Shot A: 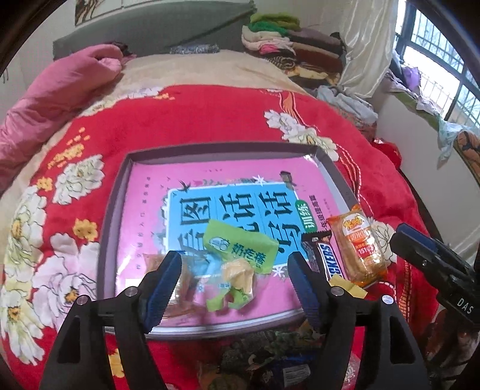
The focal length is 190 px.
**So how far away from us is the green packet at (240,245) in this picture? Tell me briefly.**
17.7 cm or so.

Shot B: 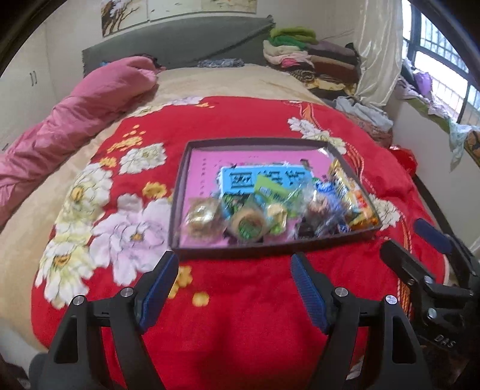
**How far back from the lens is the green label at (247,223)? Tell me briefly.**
It's 19.7 cm away.

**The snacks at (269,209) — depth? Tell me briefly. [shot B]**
23.1 cm or so.

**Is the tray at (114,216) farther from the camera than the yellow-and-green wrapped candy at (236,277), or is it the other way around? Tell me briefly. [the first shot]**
The tray.

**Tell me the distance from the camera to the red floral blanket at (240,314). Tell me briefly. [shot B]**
17.7 cm.

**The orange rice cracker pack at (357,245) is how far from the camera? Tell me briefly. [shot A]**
16.9 cm, roughly.

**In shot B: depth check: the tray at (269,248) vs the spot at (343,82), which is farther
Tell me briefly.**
The spot at (343,82) is the farther one.

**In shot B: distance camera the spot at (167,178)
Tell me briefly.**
The depth is 29.4 cm.

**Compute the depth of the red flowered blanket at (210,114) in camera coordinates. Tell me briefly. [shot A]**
Approximately 35.8 cm.

